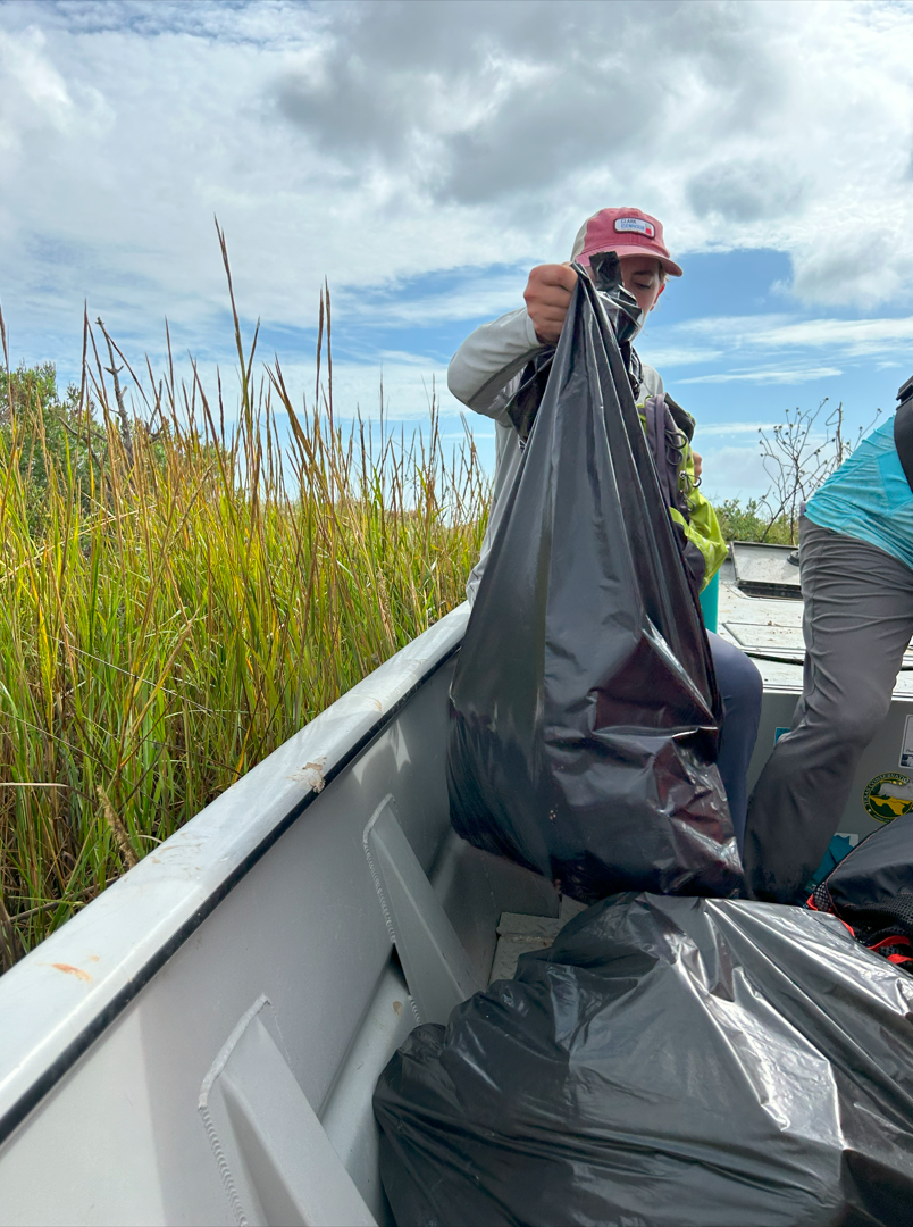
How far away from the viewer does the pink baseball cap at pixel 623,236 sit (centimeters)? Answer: I'd say 224.4 centimeters.
